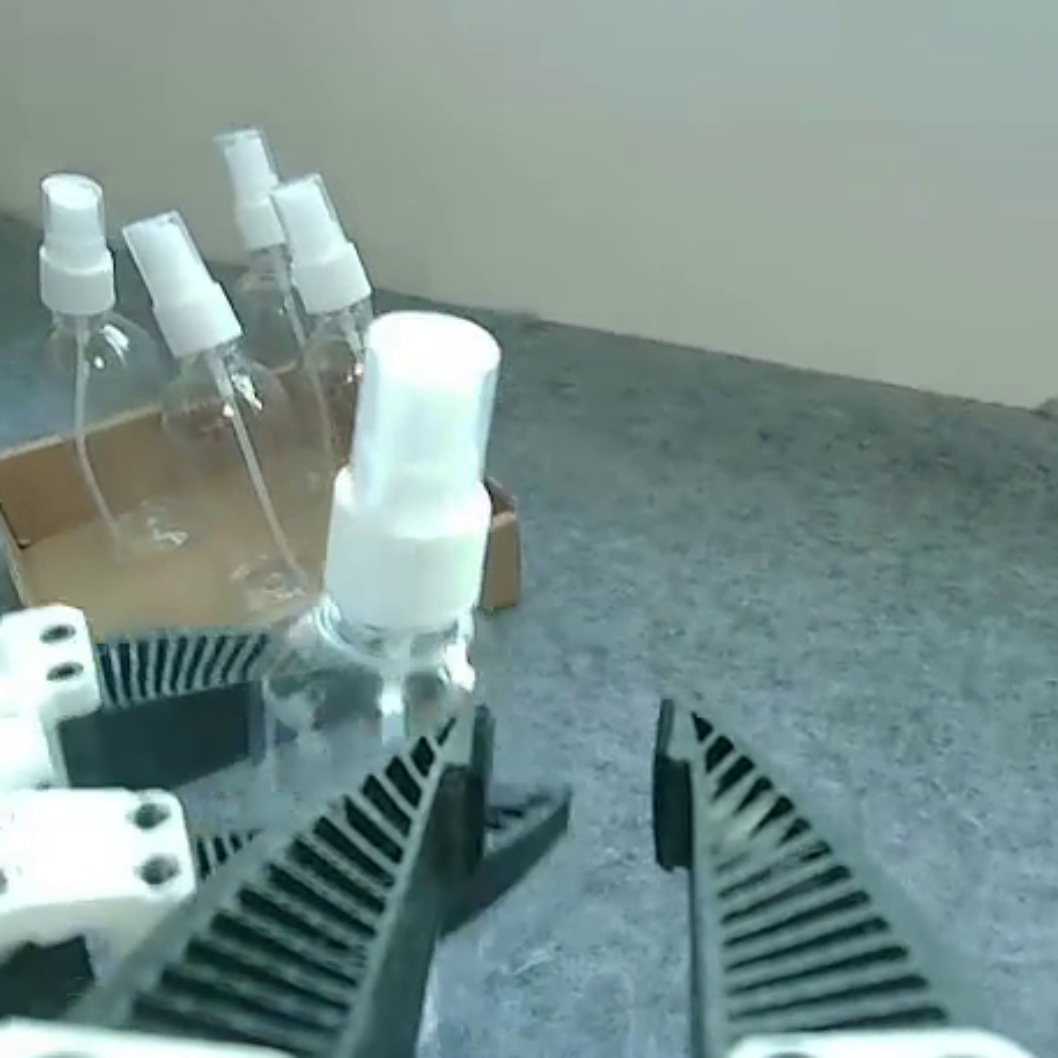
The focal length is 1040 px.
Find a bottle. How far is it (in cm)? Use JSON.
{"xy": [114, 369], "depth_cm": 36.8}
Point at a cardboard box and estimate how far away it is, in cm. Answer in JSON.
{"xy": [56, 549], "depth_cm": 41.4}
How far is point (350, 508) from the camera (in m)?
0.15
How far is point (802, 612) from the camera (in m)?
0.38
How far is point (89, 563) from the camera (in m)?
0.41
